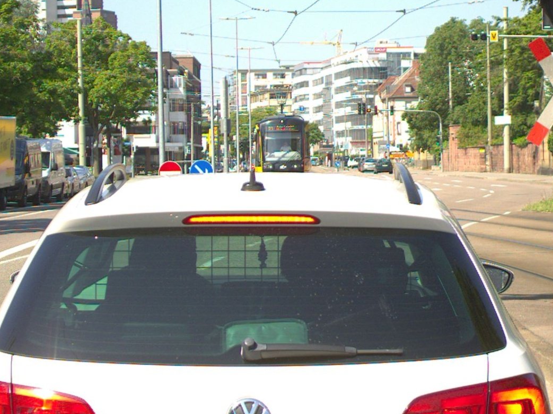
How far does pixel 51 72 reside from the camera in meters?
74.5

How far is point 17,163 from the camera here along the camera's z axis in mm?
60744

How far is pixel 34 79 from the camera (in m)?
74.8

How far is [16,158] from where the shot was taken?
60.7m

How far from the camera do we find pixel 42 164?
66796mm
